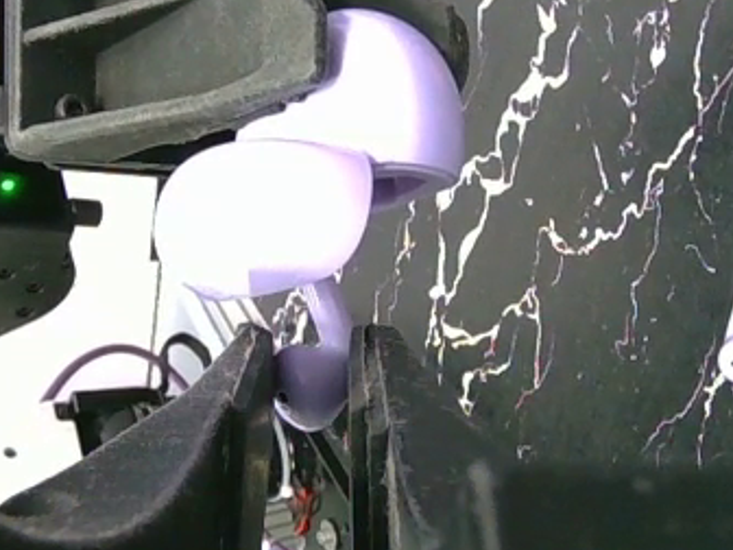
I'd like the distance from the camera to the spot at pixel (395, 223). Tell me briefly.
Somewhere near 17.0 inches.
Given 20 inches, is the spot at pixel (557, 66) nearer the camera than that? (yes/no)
Yes.
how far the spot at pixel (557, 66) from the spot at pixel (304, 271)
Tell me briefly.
Estimated: 9.0 inches.
